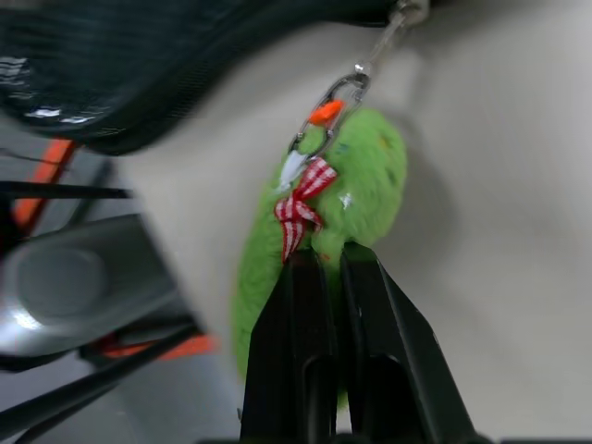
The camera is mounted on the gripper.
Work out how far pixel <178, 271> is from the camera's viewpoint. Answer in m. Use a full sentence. The distance from the camera to pixel <178, 271> is 0.151 m.
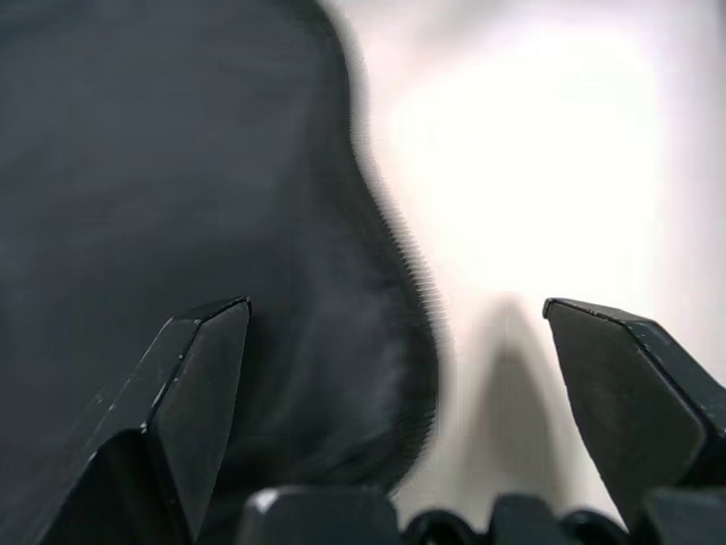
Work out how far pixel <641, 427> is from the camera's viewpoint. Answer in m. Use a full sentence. The distance from the camera to pixel <641, 427> is 0.069 m.
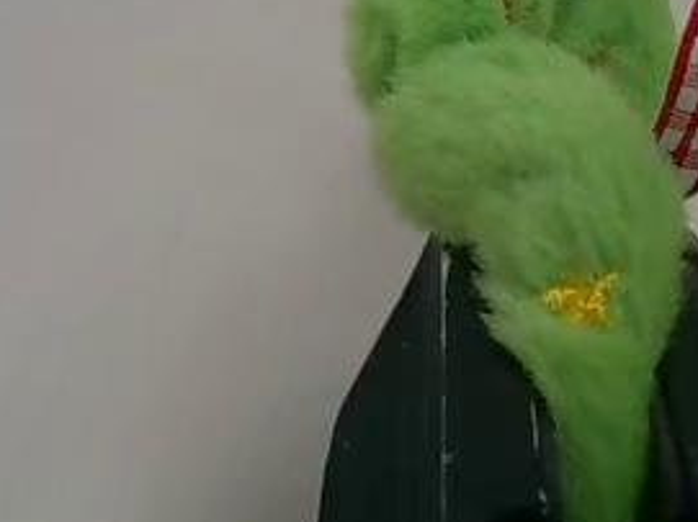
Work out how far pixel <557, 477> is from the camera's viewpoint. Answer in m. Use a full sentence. The distance from the camera to pixel <557, 477> is 0.061 m.
